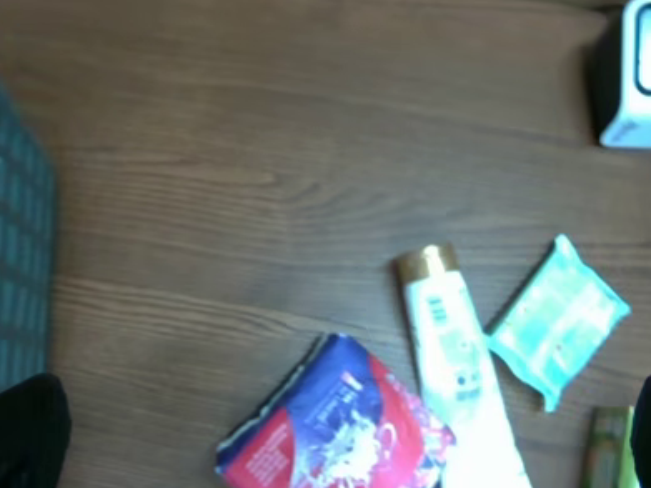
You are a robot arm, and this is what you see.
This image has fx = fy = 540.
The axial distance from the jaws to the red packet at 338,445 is 19.5 cm.
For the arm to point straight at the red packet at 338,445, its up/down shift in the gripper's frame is 23.6 cm down.
